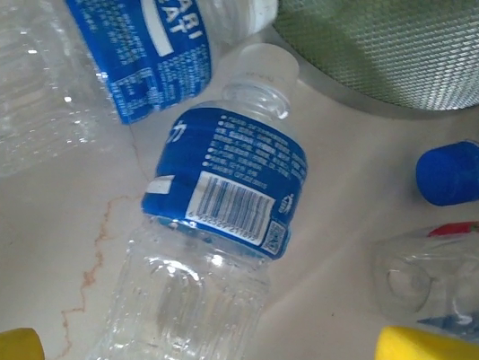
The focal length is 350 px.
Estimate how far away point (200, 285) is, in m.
0.14
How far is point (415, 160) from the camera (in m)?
0.20
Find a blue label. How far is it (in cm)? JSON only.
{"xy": [149, 45], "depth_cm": 13.3}
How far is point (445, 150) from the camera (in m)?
0.17
